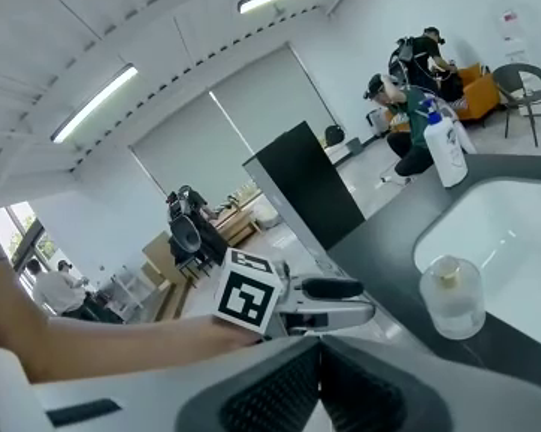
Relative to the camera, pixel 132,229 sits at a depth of 3.94 m.
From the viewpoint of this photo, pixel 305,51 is 3.64 m away.
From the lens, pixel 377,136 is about 4.10 m away.
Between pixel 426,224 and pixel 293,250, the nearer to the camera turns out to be pixel 426,224.
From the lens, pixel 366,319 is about 0.23 m away.
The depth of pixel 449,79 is 1.88 m.
